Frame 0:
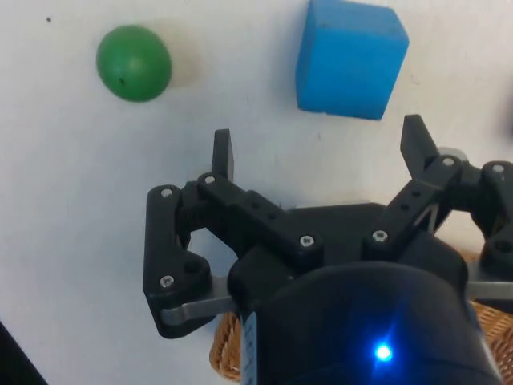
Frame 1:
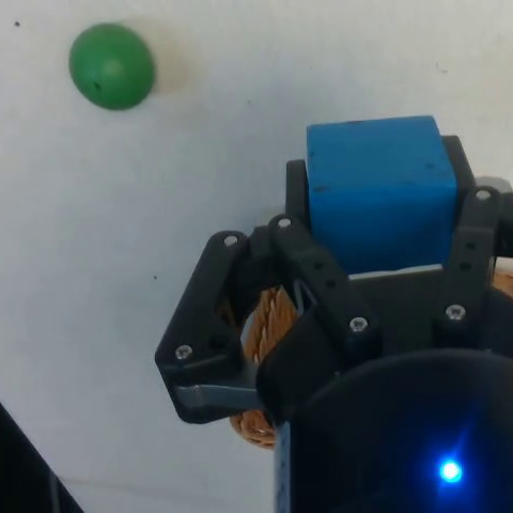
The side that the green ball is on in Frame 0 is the left.
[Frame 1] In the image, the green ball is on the left.
